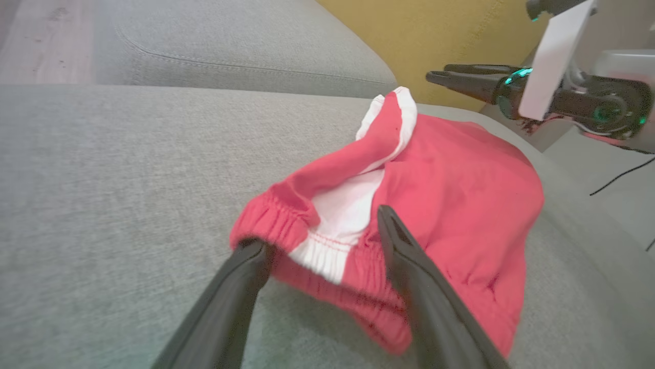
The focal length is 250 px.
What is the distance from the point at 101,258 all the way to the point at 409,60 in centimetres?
64.9

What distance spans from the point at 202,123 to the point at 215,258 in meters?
0.110

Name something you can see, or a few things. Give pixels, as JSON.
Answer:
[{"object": "red cloth", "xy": [450, 205]}]

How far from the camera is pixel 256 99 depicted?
0.231 metres

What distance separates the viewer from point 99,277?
3.76 inches

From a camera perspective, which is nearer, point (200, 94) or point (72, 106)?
point (72, 106)

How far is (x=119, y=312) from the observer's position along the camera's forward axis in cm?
9.1

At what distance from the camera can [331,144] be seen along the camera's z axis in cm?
22.0

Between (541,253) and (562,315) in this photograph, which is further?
(541,253)

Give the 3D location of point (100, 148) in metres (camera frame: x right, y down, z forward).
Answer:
(-0.127, -0.026, 0.135)

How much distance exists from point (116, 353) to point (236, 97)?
199 mm

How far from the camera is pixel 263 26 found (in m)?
0.424

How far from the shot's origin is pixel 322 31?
0.541 m

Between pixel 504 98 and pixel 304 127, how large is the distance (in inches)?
7.30

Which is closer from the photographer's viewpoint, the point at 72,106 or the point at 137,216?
the point at 137,216

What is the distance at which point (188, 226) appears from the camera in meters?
0.123

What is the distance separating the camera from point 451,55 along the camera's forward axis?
0.546 m

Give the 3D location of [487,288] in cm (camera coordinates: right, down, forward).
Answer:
(8.7, 5.0, 13.4)
